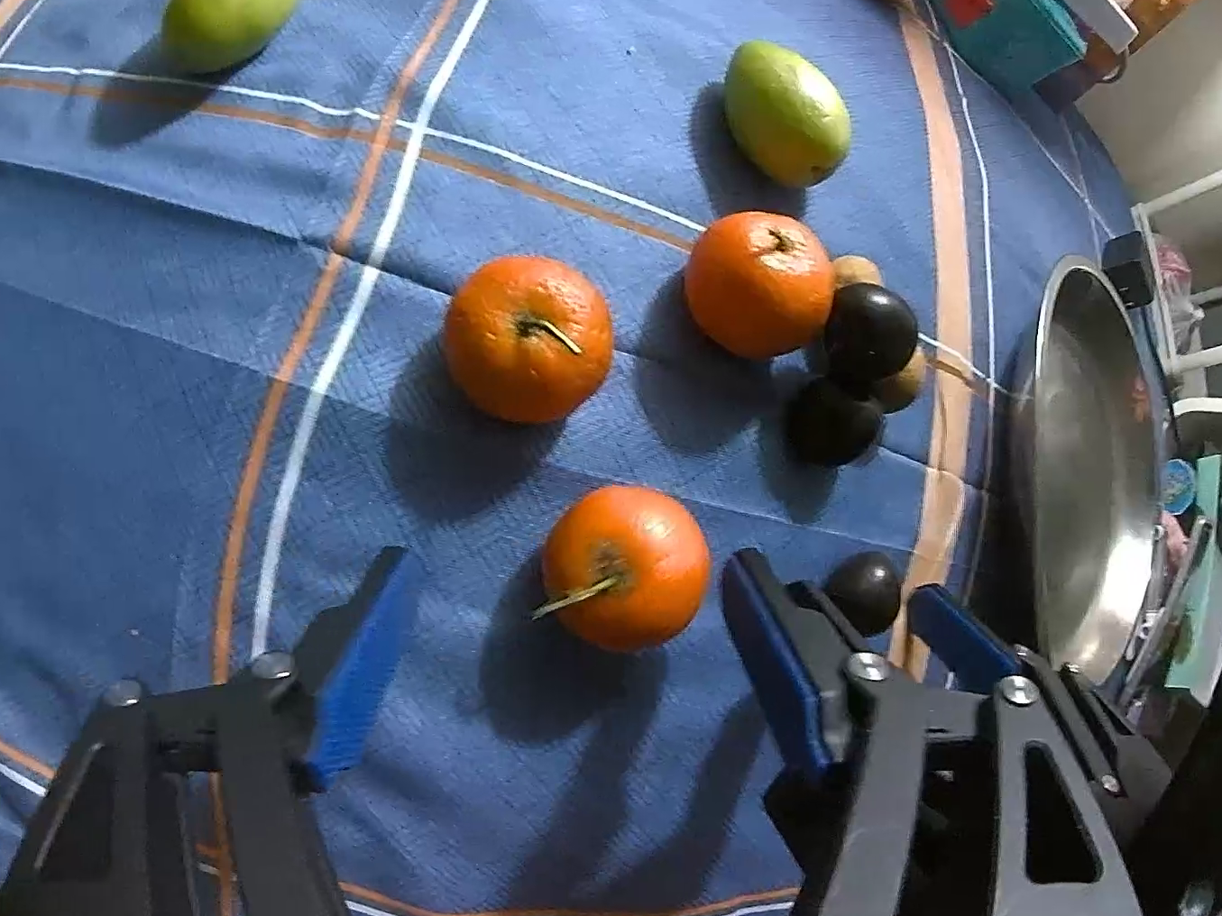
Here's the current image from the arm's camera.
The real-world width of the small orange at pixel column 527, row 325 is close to 3.5 cm.
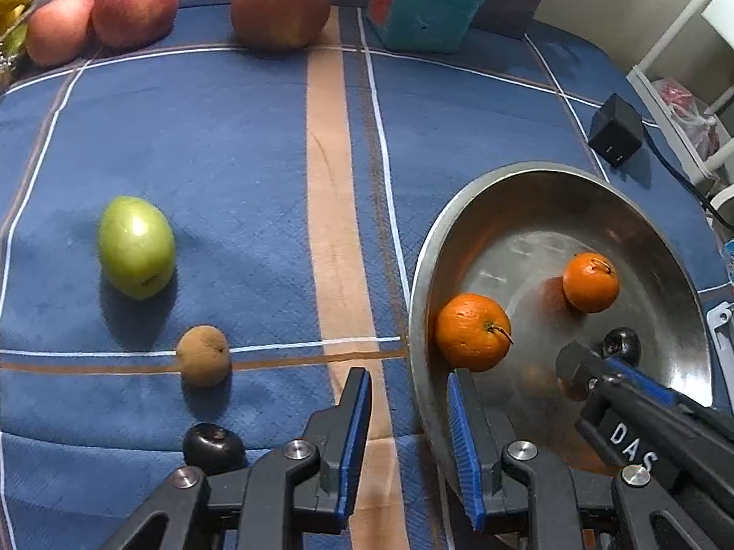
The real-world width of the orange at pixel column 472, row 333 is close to 3.6 cm.
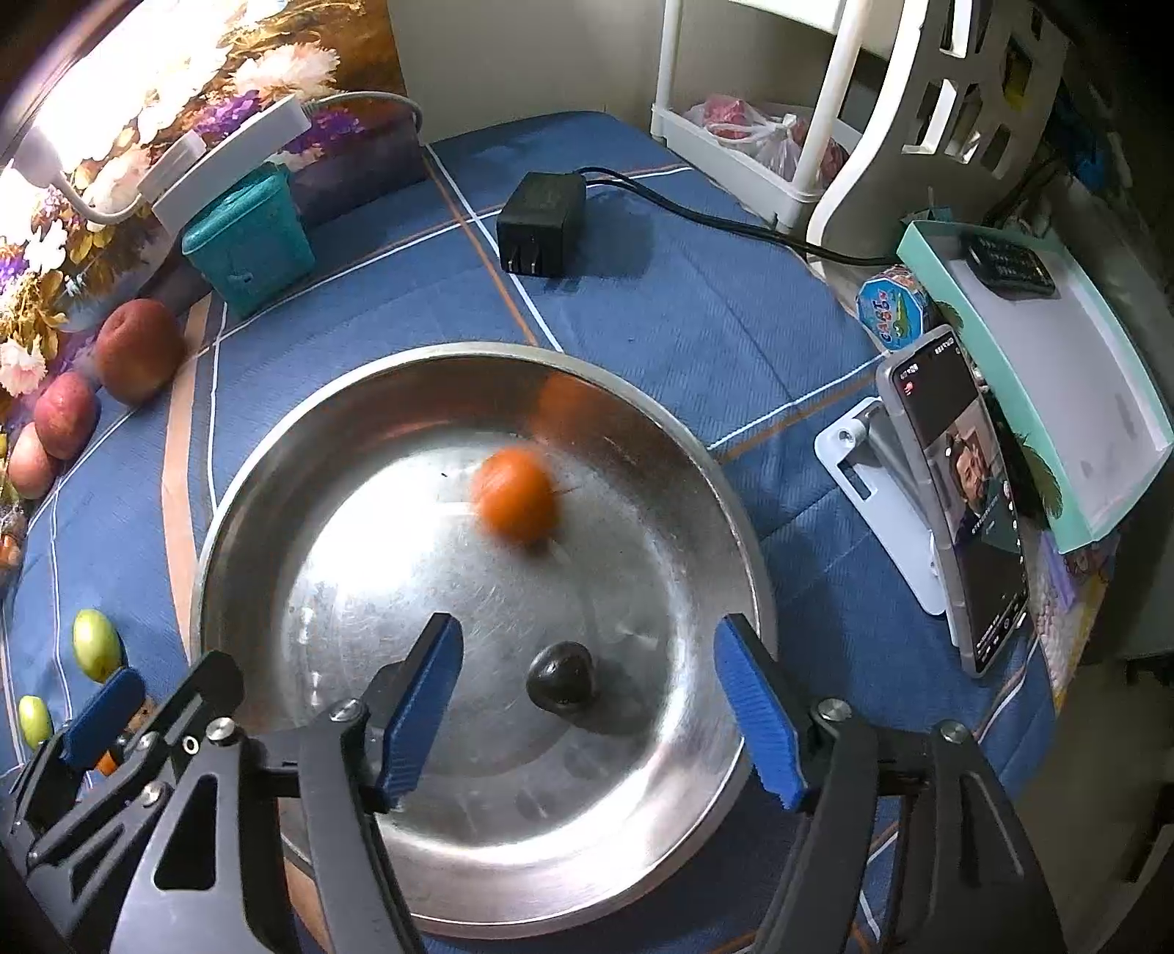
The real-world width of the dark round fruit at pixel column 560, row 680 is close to 2.5 cm.
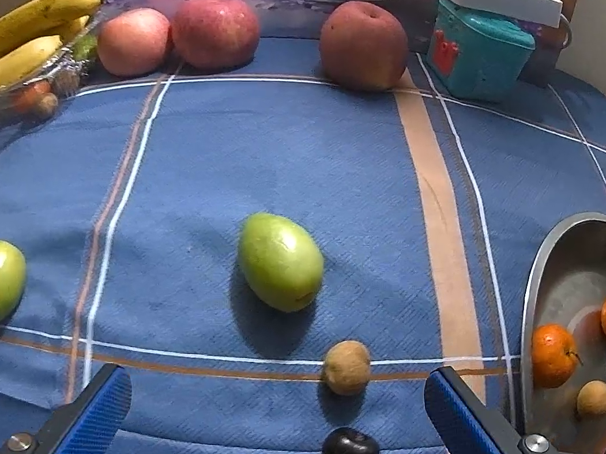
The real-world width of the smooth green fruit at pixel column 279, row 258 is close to 4.1 cm.
